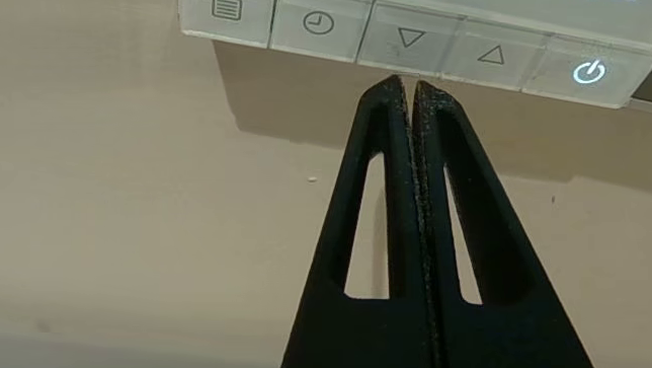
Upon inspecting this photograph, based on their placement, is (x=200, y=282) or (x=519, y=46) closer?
(x=519, y=46)

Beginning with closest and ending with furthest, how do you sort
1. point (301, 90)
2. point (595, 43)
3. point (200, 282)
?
point (595, 43), point (301, 90), point (200, 282)

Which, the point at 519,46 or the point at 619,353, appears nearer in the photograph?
the point at 519,46

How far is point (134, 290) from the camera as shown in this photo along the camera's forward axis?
234 mm

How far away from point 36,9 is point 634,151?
142mm

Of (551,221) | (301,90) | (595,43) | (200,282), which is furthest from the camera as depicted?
(200,282)

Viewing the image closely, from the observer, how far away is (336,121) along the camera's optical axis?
159mm

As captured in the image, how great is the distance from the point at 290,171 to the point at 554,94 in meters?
0.076

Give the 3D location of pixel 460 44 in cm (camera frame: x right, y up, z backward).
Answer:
(2.4, 2.5, -11.6)

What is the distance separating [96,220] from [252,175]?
5.5 cm

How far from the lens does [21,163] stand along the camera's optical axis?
0.180 meters

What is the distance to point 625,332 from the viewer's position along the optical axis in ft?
0.783

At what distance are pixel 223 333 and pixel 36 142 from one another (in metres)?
0.113

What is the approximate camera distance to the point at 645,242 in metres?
0.193

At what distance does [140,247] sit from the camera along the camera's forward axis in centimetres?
21.1

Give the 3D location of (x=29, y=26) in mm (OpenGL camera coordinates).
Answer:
(-63, 34, -141)

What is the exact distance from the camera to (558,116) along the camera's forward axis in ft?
0.497

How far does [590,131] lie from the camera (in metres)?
0.155

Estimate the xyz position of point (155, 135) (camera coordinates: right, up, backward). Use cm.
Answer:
(-4.3, 1.3, -16.7)

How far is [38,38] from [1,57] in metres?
0.012

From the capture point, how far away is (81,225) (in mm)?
202

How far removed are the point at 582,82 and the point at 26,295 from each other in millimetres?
205

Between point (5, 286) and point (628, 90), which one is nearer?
point (628, 90)
